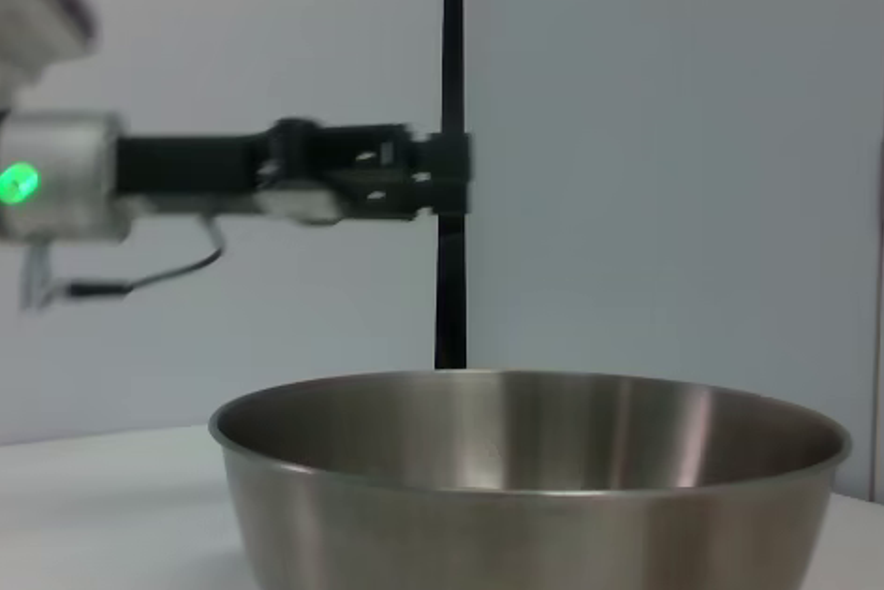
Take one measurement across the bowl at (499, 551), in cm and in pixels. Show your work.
True size: about 17.3 cm
Opposite edges: (243, 543), (807, 564)
Apparent size = sqrt((807 - 243)^2 + (564 - 543)^2) = 564 px
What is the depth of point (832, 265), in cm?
68.1
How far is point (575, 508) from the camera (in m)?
0.298
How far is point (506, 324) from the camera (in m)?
0.931
